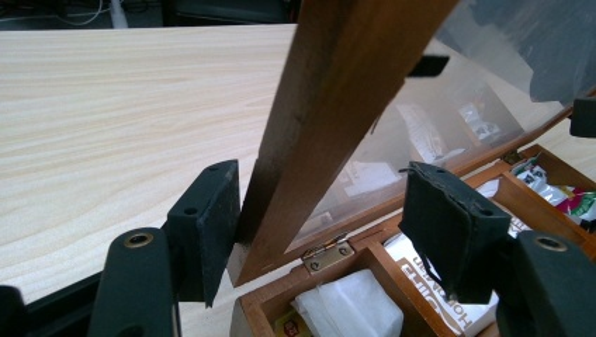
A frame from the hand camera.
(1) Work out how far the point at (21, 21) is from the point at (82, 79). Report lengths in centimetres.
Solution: Estimated: 164 centimetres.
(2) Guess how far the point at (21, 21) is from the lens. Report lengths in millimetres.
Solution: Maybe 1364 millimetres.
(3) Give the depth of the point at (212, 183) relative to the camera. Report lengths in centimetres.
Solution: I'd estimate 8 centimetres.
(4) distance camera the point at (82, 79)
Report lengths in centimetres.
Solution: Around 26 centimetres.
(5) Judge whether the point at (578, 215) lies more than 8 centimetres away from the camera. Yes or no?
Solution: yes
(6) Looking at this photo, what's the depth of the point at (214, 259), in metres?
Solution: Close to 0.07 metres.
